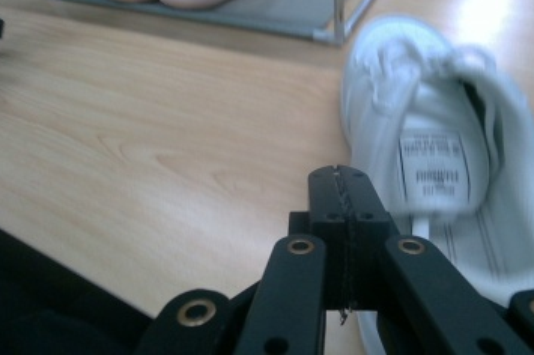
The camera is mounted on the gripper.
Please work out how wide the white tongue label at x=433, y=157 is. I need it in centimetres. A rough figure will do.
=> 3 centimetres
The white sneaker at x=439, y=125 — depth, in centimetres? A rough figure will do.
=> 19 centimetres
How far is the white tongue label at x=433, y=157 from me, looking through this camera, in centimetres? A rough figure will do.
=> 18 centimetres
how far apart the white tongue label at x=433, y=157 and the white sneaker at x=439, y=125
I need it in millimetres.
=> 21 millimetres
